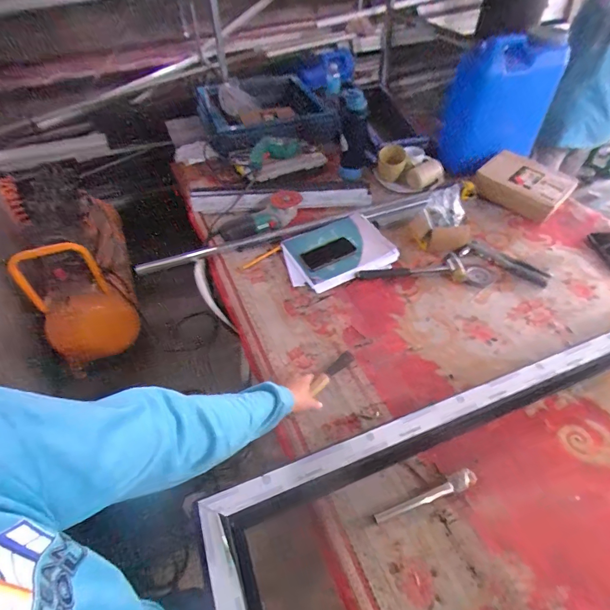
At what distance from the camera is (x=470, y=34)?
1.99 m

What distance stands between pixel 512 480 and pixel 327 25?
7.086 ft

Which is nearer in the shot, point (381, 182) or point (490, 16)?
point (381, 182)

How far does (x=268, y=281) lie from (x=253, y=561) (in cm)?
66.3

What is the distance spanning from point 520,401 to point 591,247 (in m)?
0.64

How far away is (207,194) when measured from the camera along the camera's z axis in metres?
1.26

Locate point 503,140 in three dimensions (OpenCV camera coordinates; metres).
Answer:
(0.703, -0.584, 1.298)

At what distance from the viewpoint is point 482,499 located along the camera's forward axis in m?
0.65

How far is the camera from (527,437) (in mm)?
722

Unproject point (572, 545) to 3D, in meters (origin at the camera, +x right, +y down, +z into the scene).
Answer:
(0.441, 0.397, 0.605)

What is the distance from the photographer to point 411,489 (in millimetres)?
659

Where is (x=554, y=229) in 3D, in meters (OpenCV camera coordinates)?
(0.773, -0.235, 1.137)

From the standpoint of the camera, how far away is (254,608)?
0.54m

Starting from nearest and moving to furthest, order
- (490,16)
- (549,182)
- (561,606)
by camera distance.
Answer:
(561,606) < (549,182) < (490,16)

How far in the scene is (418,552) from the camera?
0.60 metres

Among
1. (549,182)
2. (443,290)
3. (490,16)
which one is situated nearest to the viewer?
(443,290)

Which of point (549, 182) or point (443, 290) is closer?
point (443, 290)

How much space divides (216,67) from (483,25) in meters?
1.51

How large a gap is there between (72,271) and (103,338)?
1.025ft

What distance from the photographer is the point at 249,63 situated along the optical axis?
6.194 ft

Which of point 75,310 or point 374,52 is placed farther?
point 374,52

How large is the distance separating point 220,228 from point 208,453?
34.83 inches

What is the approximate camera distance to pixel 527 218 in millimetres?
1178
